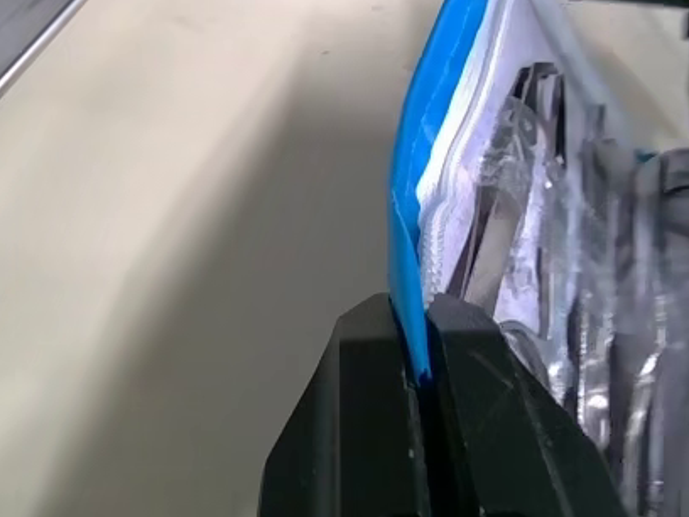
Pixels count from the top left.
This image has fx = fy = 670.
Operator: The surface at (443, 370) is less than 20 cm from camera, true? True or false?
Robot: true
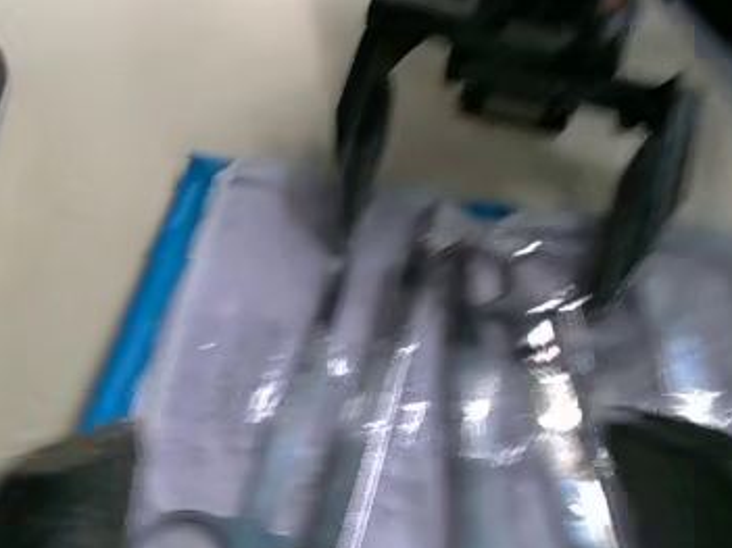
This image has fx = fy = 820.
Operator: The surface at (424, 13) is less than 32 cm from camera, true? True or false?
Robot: true
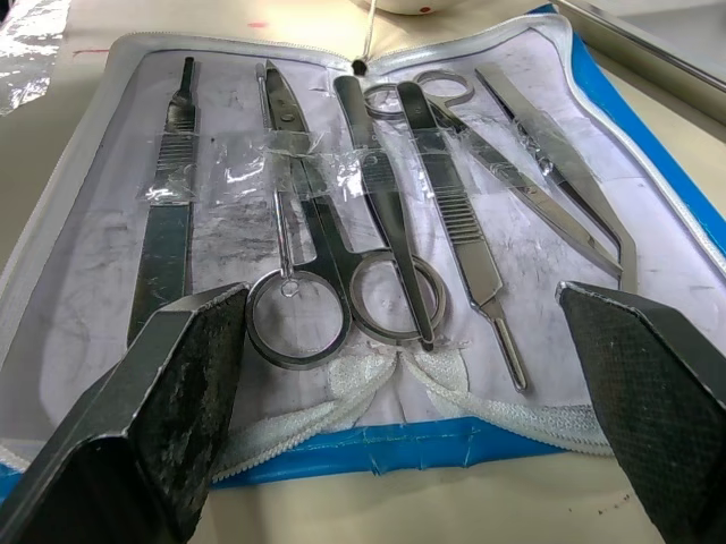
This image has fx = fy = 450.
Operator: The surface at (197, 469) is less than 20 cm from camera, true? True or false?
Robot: true
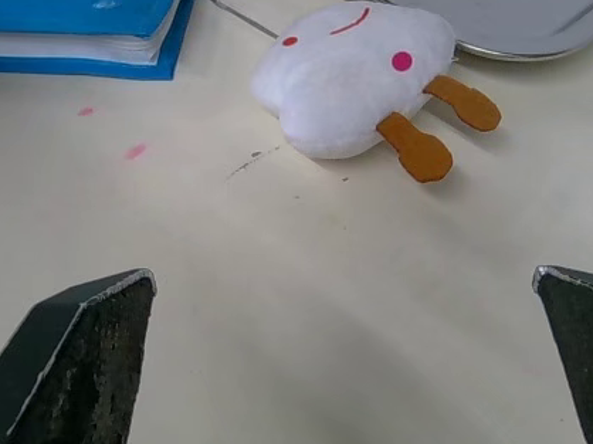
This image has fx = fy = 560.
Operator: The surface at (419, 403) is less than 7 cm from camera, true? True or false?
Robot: false
